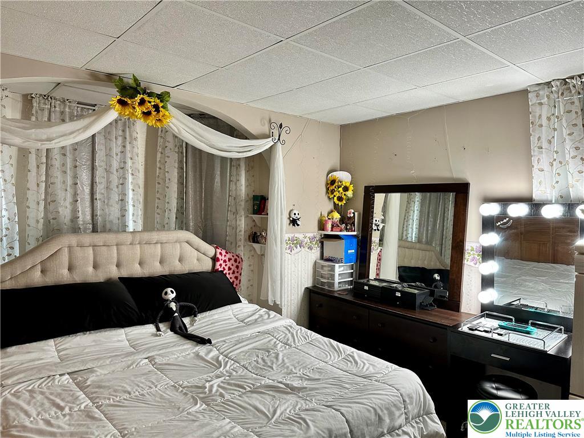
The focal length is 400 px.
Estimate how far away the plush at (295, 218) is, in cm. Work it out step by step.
Opposite edges: (294, 208), (294, 227)
Physical size ≈ 17.4 cm
Size in pixels = 227 − 208 = 19 px
Depth = focal length × physical size / size in pixels = 400 × 17.4 / 19 = 366.3 cm
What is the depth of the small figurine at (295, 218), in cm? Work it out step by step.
Opposite edges: (294, 208), (294, 227)
Physical size ≈ 17.4 cm
Size in pixels = 227 − 208 = 19 px
Depth = focal length × physical size / size in pixels = 400 × 17.4 / 19 = 366.3 cm
